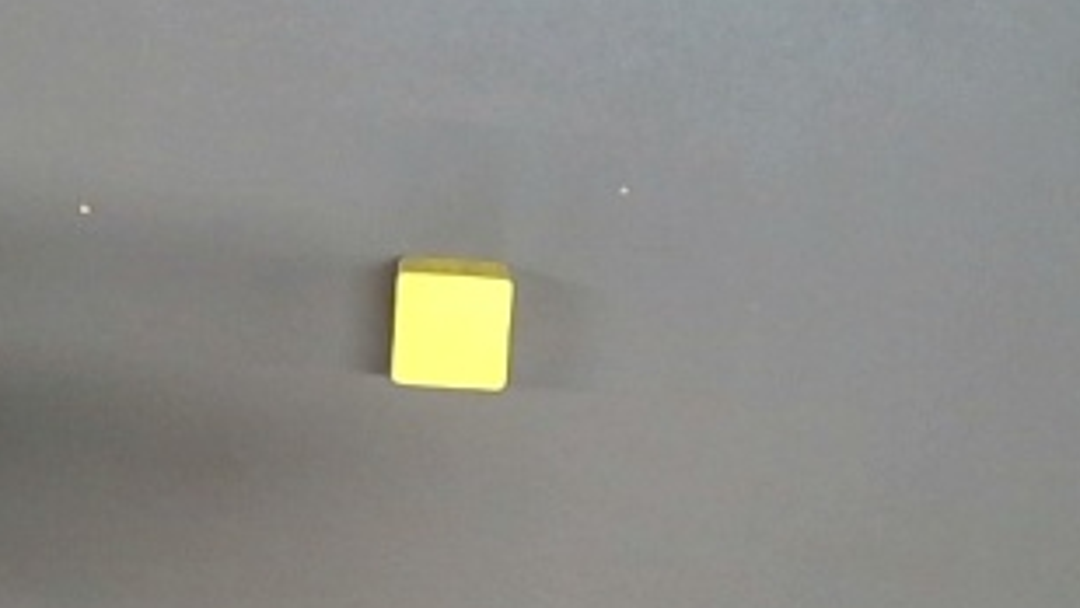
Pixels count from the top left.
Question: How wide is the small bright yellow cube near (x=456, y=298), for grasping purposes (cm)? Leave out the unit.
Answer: 4.7

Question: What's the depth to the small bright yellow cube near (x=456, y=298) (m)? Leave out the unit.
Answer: 0.574

